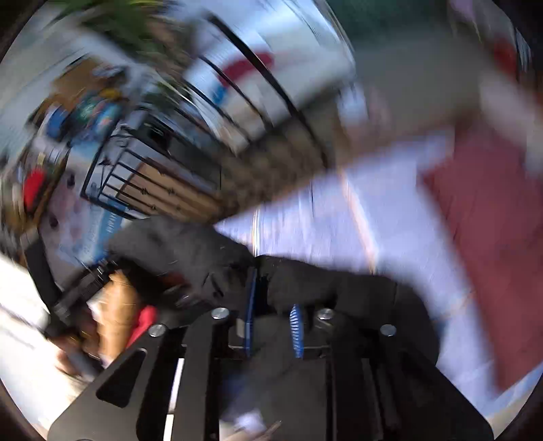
Tell me how far into the scene the spot at pixel (369, 198) sits, measured from the camera. Measure in mm. Use a full sentence. -> From the lens, the spot at pixel (369, 198) is about 351 millimeters away.
distance camera the spot at pixel (367, 121)
Measure in mm. Use a full sentence. -> Judging by eye, the spot at pixel (367, 121) is 1009 millimeters from the camera.
Quick one: the spot at pixel (407, 231) or the spot at pixel (268, 220), which is farther out from the camera? Use a full sentence. -> Of the spot at pixel (268, 220) and the spot at pixel (407, 231), the one sitting further away is the spot at pixel (268, 220).
Give me the range from the camera to the spot at pixel (183, 187). Measure in mm. Use a full sentence. -> The image puts the spot at pixel (183, 187) at a depth of 1324 millimeters.
Which of the spot at pixel (160, 195) and the spot at pixel (416, 215) is at the front, depth-wise? Use a full sentence. -> Comparing the spot at pixel (160, 195) and the spot at pixel (416, 215), the smaller distance from the camera belongs to the spot at pixel (416, 215).
